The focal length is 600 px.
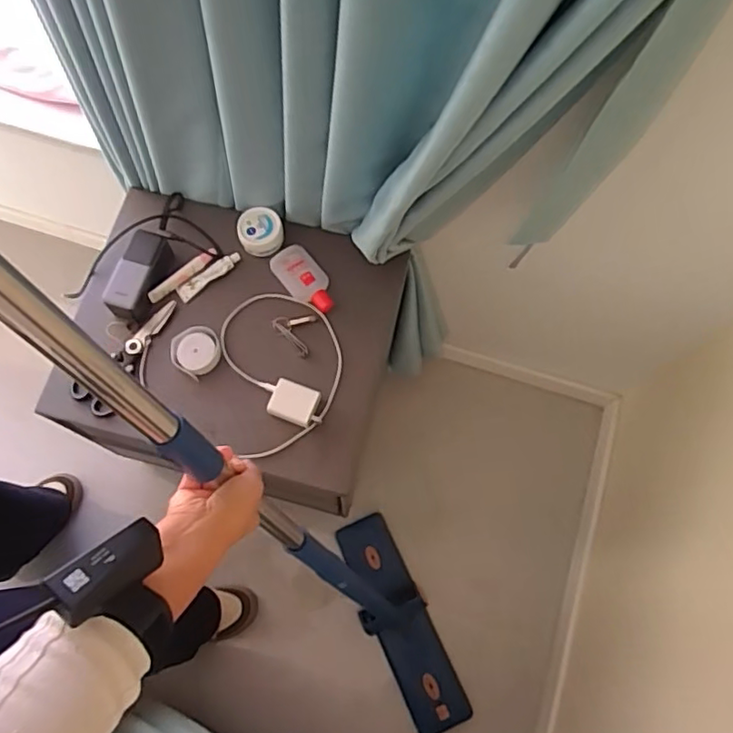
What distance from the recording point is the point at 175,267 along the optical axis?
2.958ft

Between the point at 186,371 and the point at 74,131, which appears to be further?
the point at 74,131

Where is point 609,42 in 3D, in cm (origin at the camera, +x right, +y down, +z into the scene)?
(17.3, -23.2, 44.9)

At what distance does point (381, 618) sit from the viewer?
43.15 inches

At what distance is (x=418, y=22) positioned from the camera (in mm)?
570

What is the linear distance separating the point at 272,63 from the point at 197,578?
1.910 ft

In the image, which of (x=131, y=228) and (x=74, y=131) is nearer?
(x=131, y=228)

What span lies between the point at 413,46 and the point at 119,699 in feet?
1.973

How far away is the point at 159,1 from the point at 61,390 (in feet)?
1.690

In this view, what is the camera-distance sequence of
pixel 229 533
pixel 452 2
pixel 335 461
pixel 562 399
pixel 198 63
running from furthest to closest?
pixel 562 399
pixel 335 461
pixel 198 63
pixel 452 2
pixel 229 533

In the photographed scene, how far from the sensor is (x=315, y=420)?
2.747 ft

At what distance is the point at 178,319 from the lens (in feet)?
2.923

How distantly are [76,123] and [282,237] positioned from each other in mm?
426

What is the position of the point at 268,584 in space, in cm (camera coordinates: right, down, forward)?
(-34.7, 75.9, 203.3)

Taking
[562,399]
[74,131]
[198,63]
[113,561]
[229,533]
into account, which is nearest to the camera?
[113,561]

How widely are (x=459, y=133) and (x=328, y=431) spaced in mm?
452

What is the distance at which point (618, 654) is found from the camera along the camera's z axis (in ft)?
3.428

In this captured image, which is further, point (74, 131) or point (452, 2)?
point (74, 131)

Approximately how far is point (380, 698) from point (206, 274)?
999mm

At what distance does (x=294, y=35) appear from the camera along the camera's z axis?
24.25 inches

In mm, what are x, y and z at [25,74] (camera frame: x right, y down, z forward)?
(-577, -491, 982)

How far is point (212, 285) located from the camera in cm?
90.8

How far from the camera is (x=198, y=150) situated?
842 mm
